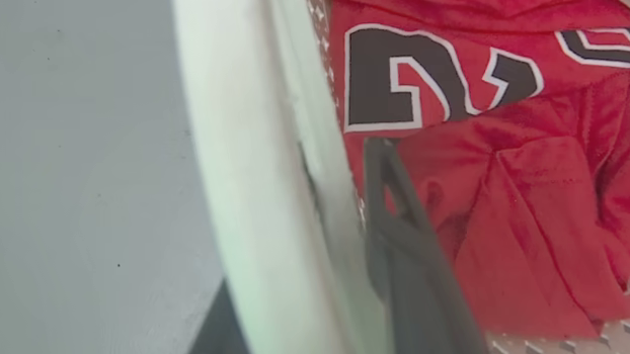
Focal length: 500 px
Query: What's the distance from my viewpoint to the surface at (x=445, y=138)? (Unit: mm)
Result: The surface at (x=445, y=138) sits about 232mm away.
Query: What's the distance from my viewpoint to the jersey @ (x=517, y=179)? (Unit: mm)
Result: The jersey @ (x=517, y=179) sits about 221mm away.
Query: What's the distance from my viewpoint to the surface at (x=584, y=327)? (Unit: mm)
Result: The surface at (x=584, y=327) sits about 208mm away.
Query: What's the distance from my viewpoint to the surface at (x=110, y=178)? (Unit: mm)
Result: The surface at (x=110, y=178) sits about 415mm away.
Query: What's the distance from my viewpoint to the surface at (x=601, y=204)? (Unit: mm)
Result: The surface at (x=601, y=204) sits about 221mm away.
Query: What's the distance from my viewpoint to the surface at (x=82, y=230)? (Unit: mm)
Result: The surface at (x=82, y=230) sits about 420mm away.
